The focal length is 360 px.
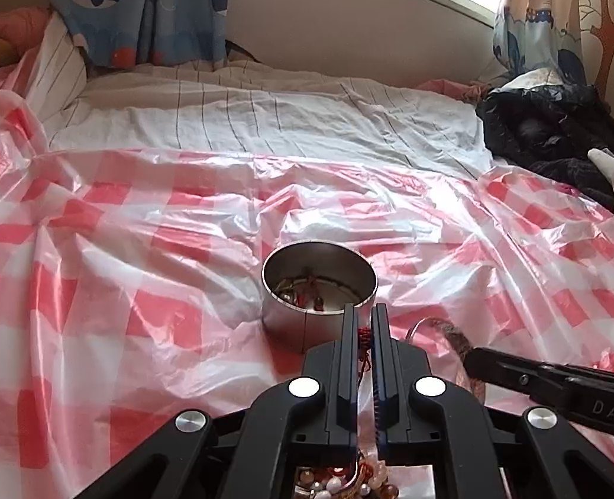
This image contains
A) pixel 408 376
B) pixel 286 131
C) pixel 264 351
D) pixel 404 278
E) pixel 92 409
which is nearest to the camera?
pixel 408 376

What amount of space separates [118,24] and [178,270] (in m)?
0.753

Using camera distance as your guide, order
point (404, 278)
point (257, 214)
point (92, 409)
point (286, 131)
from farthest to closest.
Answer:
point (286, 131), point (257, 214), point (404, 278), point (92, 409)

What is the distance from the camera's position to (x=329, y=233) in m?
0.423

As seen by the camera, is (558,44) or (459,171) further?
(558,44)

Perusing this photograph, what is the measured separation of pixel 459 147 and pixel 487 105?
0.466 feet

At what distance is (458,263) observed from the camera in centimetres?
39.1

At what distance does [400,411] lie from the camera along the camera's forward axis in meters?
0.078

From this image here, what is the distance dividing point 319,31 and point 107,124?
74.4 centimetres

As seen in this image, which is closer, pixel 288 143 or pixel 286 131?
pixel 288 143

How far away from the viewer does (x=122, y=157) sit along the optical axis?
44.1 cm

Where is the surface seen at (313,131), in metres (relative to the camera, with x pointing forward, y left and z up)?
(0.745, -0.010, 0.247)

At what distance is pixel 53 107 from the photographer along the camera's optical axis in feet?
1.772

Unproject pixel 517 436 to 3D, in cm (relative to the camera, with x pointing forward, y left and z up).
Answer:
(6.4, -4.5, -4.3)

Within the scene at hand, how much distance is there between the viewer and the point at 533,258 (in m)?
0.427

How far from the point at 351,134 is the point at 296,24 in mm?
509

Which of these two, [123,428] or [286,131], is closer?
[123,428]

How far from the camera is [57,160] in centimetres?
41.5

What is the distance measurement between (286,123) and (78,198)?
500 millimetres

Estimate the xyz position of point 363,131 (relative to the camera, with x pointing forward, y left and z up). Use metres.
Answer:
(0.798, -0.126, 0.270)

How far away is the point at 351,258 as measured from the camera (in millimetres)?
342

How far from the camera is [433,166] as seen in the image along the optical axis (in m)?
0.705

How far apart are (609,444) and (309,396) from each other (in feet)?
1.014
